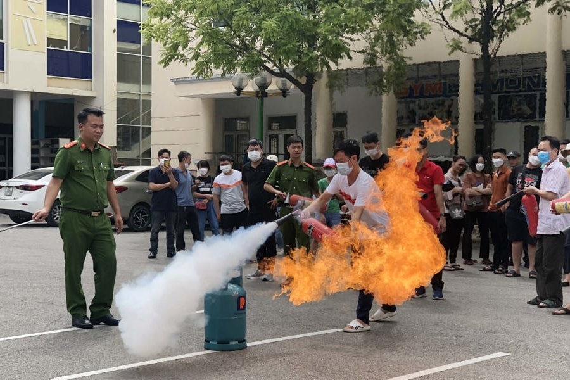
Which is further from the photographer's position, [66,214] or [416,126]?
[416,126]

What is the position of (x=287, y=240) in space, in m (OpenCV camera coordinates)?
(0.03, 0.70, 10.41)

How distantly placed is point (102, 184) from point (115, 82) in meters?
29.6

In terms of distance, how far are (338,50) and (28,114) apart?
63.8 feet

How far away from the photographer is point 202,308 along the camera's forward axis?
8.68 meters

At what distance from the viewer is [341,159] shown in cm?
752

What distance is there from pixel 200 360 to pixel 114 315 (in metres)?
2.35

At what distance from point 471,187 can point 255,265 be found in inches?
166

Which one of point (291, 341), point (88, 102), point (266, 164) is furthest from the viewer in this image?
point (88, 102)

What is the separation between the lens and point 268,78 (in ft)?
69.9

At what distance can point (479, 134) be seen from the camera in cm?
2480

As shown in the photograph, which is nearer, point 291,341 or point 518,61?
point 291,341

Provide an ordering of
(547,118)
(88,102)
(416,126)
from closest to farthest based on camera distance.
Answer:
(547,118)
(416,126)
(88,102)

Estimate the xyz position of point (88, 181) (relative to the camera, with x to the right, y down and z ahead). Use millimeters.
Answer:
(-2018, -88, 7707)

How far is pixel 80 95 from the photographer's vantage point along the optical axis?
3541cm

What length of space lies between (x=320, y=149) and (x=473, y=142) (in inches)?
224

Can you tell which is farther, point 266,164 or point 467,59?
point 467,59

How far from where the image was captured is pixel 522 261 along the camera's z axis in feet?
46.4

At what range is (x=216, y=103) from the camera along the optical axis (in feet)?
102

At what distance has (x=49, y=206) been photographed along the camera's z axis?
24.4 ft

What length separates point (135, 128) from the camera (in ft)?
125

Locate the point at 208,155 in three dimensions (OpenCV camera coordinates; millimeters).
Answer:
(-3059, -1372, 29750)

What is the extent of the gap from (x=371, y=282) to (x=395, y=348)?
32.6 inches
